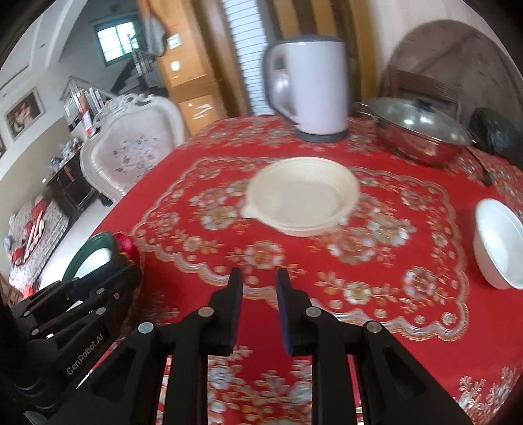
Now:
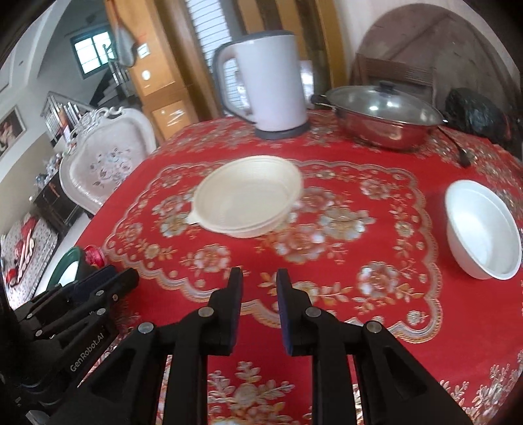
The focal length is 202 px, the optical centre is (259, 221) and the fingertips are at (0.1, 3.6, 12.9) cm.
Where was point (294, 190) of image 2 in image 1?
[350, 194]
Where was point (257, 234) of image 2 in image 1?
[311, 234]
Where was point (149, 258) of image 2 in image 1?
[189, 250]
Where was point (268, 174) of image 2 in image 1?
[319, 175]
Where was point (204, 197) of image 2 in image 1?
[257, 192]
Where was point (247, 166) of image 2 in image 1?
[298, 166]
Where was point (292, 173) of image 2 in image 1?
[346, 178]
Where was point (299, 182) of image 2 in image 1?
[355, 187]
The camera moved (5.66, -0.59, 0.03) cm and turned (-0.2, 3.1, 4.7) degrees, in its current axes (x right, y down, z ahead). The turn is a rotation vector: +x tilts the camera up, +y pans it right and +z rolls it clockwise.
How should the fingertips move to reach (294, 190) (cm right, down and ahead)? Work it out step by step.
In image 1: (350, 194)
Lens distortion: too large to triangulate
Depth by eye ≈ 22.9 cm
Right of the camera ≈ 4.1 cm
Down from the camera ≈ -3.6 cm
Offset = (right, down, depth) - fingertips = (4.1, -3.6, 22.9) - (0.1, 3.6, 12.9) = (4.0, -7.2, 10.0) cm
Between the fingers? no
